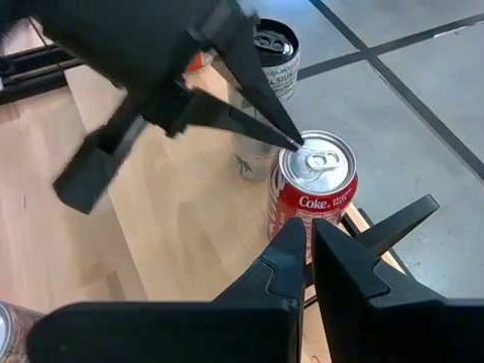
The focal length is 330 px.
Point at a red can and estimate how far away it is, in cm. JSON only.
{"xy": [313, 172], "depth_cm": 22.1}
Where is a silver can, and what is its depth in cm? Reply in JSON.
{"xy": [275, 39], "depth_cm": 24.2}
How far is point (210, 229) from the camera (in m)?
0.325
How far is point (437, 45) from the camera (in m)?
1.906
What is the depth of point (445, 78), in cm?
176.4
